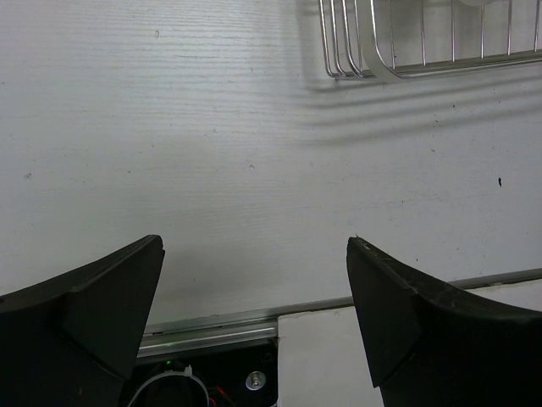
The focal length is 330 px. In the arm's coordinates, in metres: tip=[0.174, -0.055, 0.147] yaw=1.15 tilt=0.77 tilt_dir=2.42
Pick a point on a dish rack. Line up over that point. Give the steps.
Dish rack: at (428, 44)
Spot straight below the gripper: (215, 202)
Offset right in the picture ~ 0.196 m
Offset up in the picture ~ 0.139 m
Picture right, in the arm's axes = (cos(yaw), sin(yaw)) = (cos(1.15), sin(1.15)) = (0.408, 0.913)
Picture up, in the arm's axes = (-sin(yaw), cos(yaw)) = (-0.913, 0.408)
Move = offset right * picture right + offset up * picture up = 0.196 * (0.408, 0.913) + 0.139 * (-0.913, 0.408) = (-0.047, 0.236) m
New position = tip + move = (0.174, -0.055) + (-0.047, 0.236) = (0.127, 0.181) m
Length of the move = sqrt((-0.047)**2 + 0.236**2) = 0.241 m
Lined up before moving (within 0.02 m)? 0.241 >= 0.02, so no
